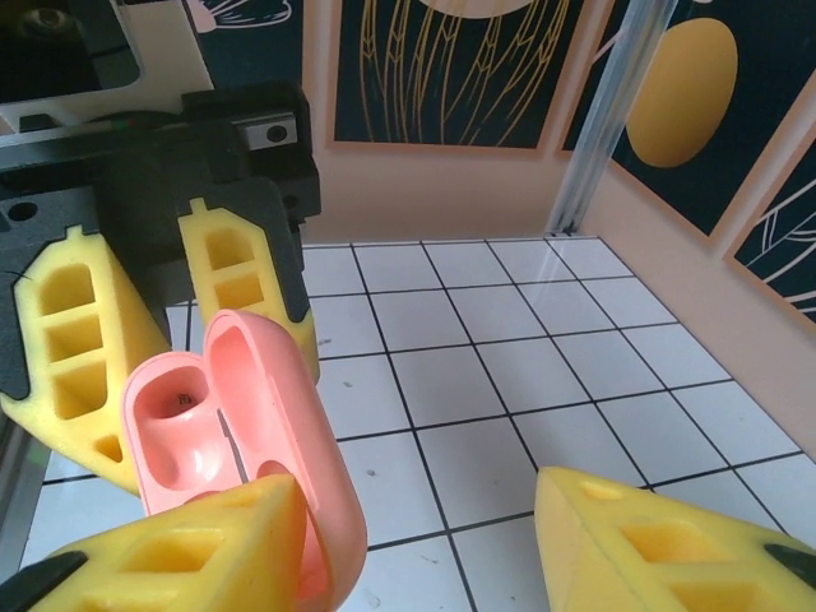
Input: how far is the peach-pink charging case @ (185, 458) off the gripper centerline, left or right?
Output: It's 49 millimetres to the left.
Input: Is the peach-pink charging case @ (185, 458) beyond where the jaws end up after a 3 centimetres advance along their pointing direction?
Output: no
